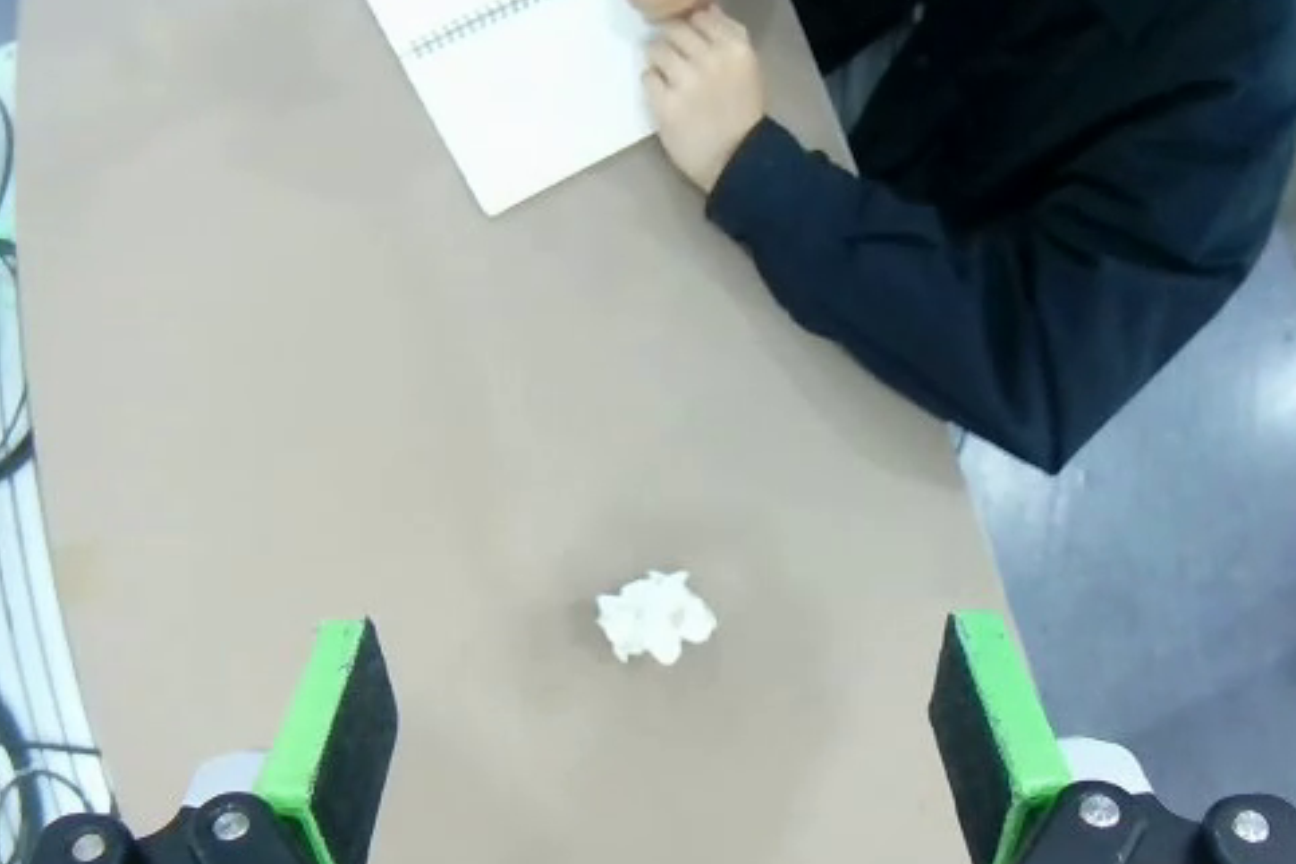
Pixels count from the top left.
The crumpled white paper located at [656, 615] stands 1.8 cm high.
